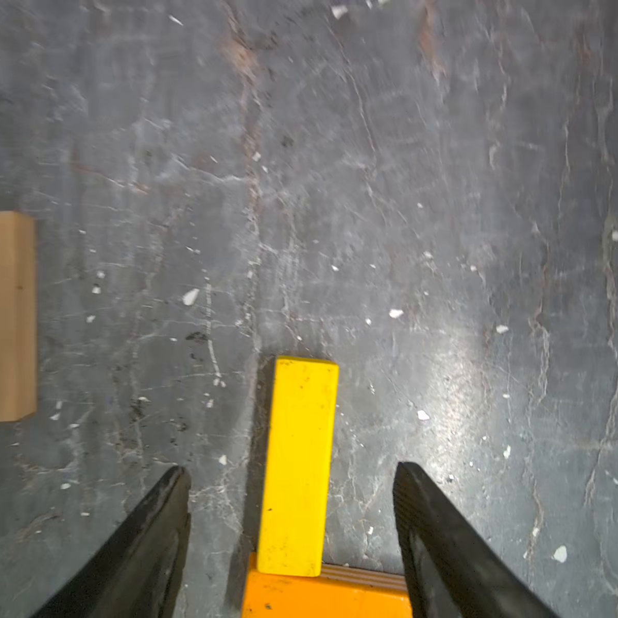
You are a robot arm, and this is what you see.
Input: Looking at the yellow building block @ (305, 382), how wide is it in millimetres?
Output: 29
